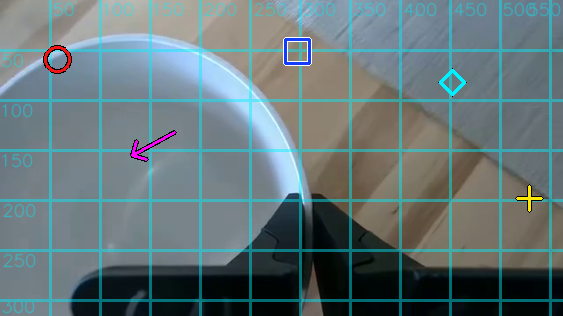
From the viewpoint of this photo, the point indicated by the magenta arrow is 0.153 m away.
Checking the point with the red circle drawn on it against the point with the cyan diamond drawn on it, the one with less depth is the point with the red circle drawn on it.
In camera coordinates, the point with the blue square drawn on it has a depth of 0.243 m.
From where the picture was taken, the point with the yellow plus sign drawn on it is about 0.206 m away.
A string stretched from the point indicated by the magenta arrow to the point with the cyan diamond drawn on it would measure 0.228 m.
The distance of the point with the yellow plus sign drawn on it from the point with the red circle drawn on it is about 0.297 m.
